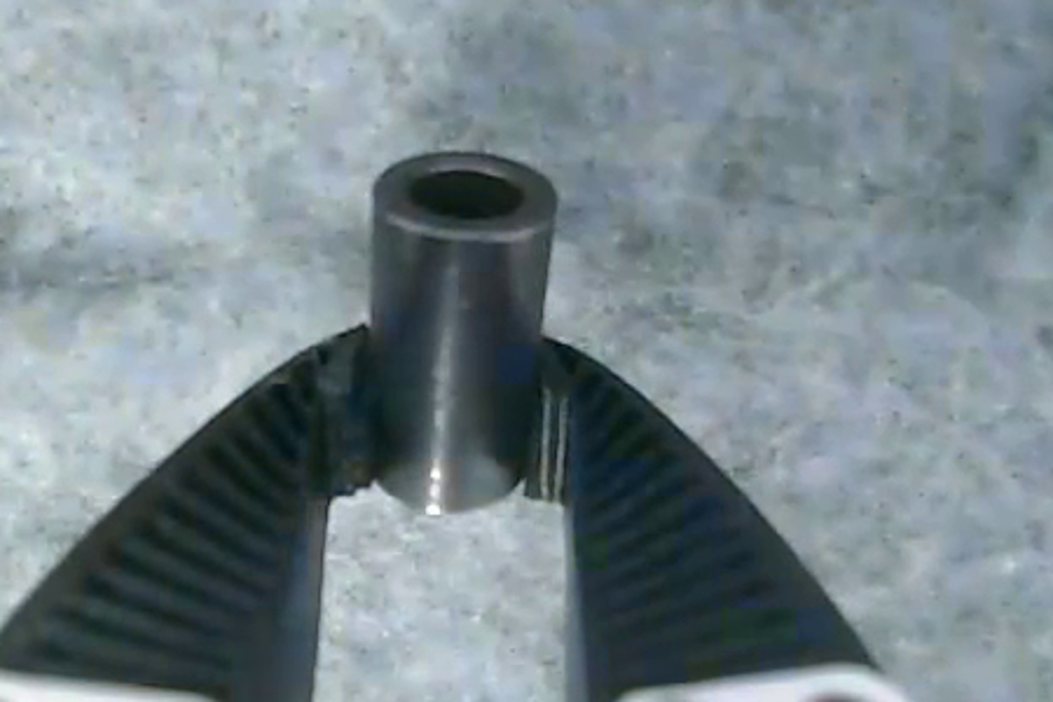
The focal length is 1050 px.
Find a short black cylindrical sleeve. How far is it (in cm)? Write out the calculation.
Position in the image: (462, 312)
Opposite edges: (449, 512), (467, 152)
Apparent size = sqrt((467 - 449)^2 + (512 - 152)^2) = 360 px
True size: about 4.0 cm
Distance = focal length * true size / apparent size = 1050 * 4.0 / 360 = 11.7 cm
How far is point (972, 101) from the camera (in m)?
0.131
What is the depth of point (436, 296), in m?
0.106
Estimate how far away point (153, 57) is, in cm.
13.3
